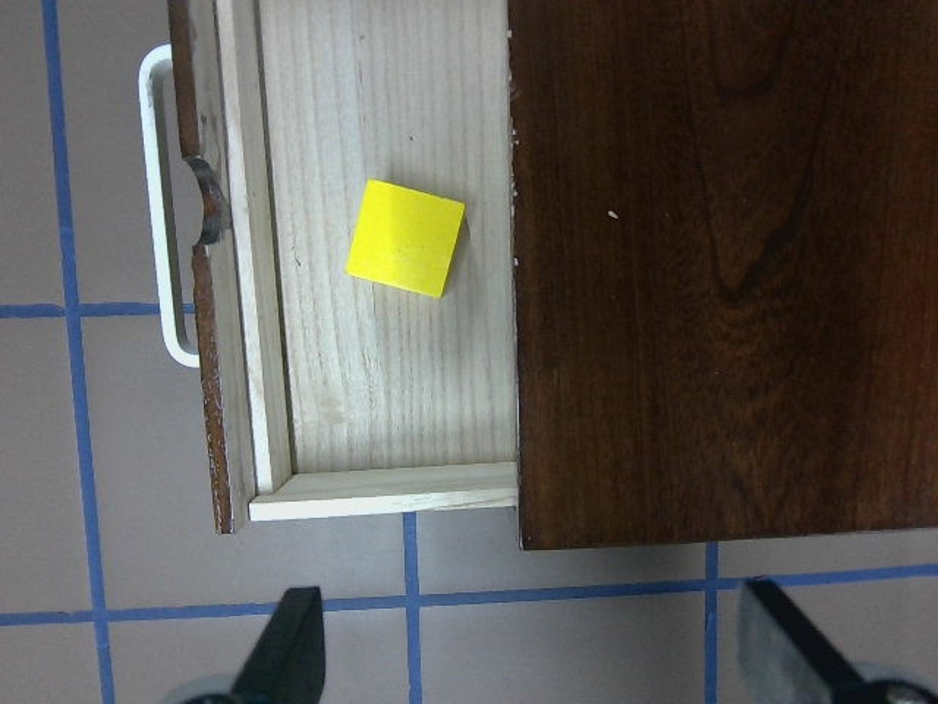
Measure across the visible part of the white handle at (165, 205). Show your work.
Actual size: about 16.0 cm
Endpoints: (152, 50), (180, 363)
Size in the image = sqrt((180 - 152)^2 + (363 - 50)^2) = 314 px
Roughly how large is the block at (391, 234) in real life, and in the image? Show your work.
Actual size: about 5.0 cm
Endpoints: (357, 226), (453, 251)
Size in the image = sqrt((453 - 357)^2 + (251 - 226)^2) = 99 px
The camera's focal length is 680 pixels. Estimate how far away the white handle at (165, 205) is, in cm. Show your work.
Distance from the camera = focal length * actual size / size in the image = 680 * 16.0 / 314 = 34.6 cm
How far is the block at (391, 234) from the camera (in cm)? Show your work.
Distance from the camera = focal length * actual size / size in the image = 680 * 5.0 / 99 = 34.3 cm
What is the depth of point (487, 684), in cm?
55.3
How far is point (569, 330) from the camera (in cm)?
30.9
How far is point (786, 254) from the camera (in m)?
0.311
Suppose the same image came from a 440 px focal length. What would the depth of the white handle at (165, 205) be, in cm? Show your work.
Distance from the camera = focal length * actual size / size in the image = 440 * 16.0 / 314 = 22.4 cm
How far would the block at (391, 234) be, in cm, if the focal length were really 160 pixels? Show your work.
Distance from the camera = focal length * actual size / size in the image = 160 * 5.0 / 99 = 8.1 cm
